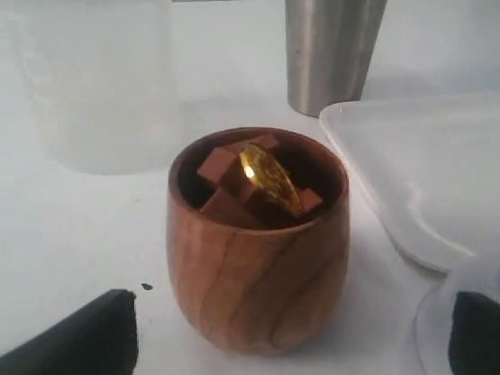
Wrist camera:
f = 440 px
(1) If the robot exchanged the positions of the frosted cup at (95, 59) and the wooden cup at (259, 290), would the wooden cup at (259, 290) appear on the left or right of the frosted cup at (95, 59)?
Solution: Left.
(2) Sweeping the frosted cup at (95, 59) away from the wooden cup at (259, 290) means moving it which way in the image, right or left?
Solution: Left.
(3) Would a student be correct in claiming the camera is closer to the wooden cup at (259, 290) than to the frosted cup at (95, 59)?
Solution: Yes.
